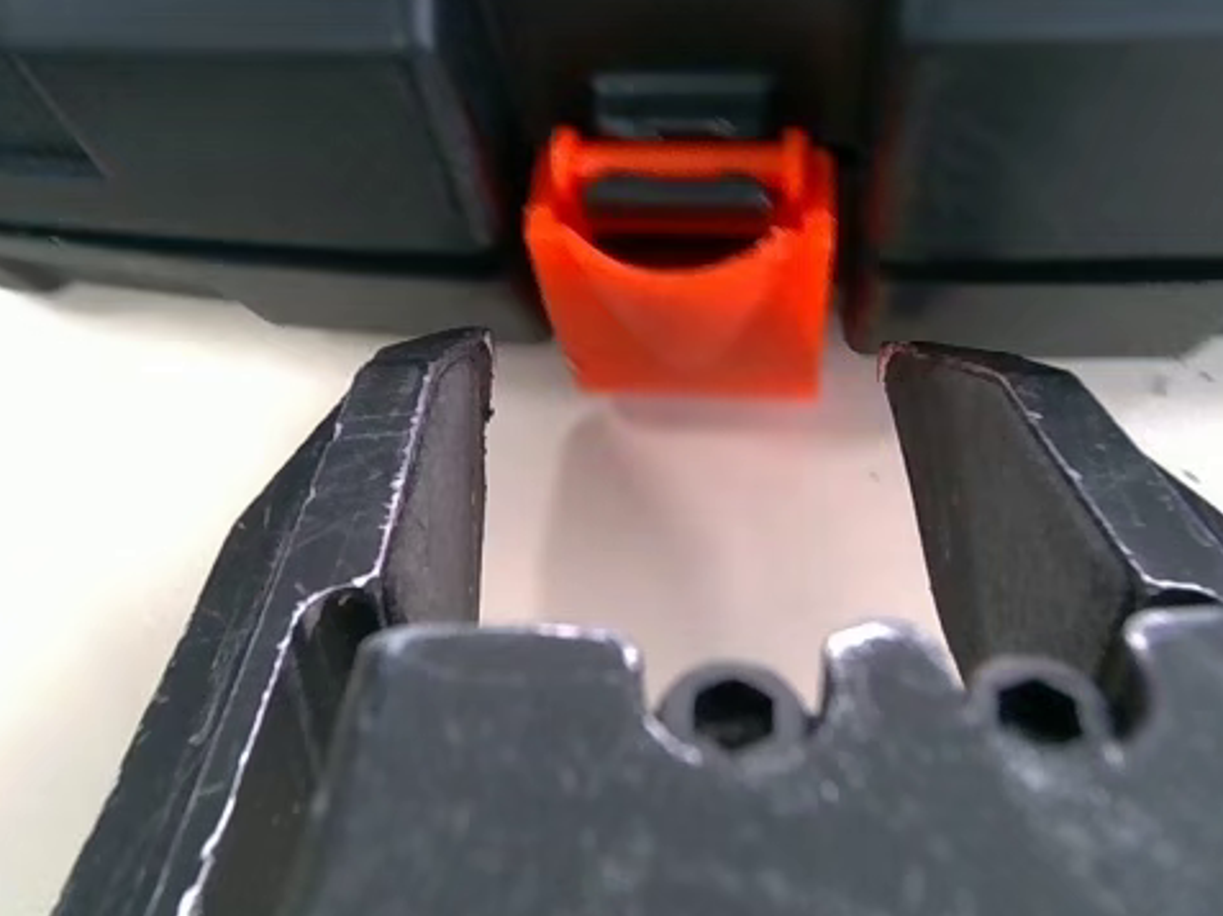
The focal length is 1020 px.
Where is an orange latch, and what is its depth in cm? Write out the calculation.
Position in the image: (680, 252)
Opposite edges: (531, 261), (831, 264)
Span in the image = √((831 − 531)² + (264 − 261)²) = 300 px
True span ≈ 2.6 cm
Distance from the camera = focal length × true span / span in the image = 1020 × 2.6 / 300 = 8.8 cm
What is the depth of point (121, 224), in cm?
10.3
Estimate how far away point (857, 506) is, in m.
0.112
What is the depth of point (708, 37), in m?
0.081
